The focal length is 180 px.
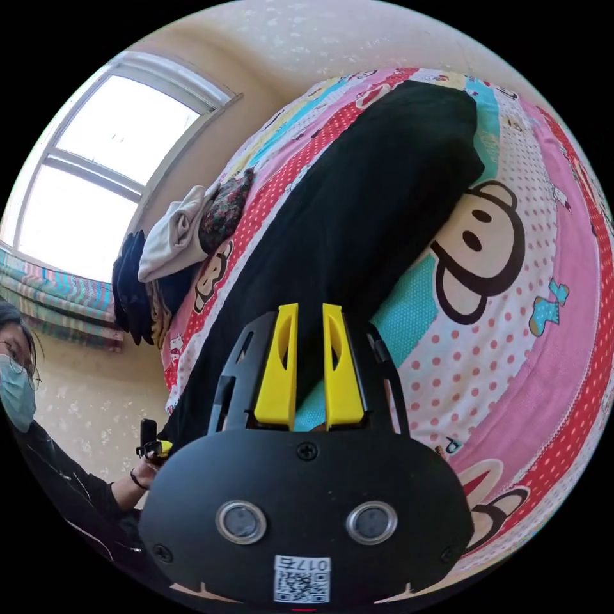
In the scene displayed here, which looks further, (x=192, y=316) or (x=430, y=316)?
(x=192, y=316)

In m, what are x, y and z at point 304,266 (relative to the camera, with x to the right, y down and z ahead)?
(0.000, -0.055, 0.201)

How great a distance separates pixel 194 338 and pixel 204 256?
201 mm

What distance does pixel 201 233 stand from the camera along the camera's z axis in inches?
15.12

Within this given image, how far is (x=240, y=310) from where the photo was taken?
0.810 ft

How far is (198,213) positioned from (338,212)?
1.313 ft

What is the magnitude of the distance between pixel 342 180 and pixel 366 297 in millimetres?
150

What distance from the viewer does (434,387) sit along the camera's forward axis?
127 mm

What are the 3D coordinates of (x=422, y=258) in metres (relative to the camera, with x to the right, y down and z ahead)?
(0.115, -0.054, 0.147)

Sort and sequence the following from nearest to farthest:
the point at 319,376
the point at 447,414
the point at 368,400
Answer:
the point at 368,400
the point at 447,414
the point at 319,376

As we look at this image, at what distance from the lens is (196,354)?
0.339 metres

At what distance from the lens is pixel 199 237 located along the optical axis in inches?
15.17

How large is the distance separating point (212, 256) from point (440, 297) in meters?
0.478

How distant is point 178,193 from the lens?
0.777m

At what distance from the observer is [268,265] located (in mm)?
231

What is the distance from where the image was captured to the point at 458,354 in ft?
0.394

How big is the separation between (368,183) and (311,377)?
225mm

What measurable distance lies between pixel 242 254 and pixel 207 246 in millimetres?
158

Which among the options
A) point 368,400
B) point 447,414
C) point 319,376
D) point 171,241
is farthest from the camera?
point 171,241

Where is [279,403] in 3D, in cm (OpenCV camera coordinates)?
(-1.0, 3.5, 6.5)

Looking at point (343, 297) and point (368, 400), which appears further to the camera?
point (343, 297)

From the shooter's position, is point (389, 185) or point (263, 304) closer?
point (389, 185)

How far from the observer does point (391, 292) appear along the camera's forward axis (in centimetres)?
16.2
